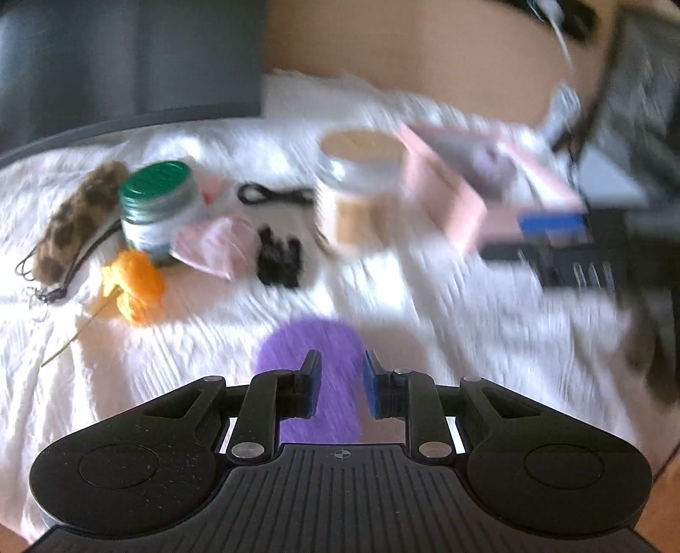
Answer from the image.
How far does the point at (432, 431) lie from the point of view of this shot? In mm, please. I'd say 65 mm.
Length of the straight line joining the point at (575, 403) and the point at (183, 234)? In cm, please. That's roughly 33.8 cm.
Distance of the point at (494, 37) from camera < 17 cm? no
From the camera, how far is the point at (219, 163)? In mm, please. I'd say 351 mm.
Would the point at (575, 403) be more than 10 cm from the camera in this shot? yes
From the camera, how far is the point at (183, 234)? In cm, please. About 21.8 cm from the camera.
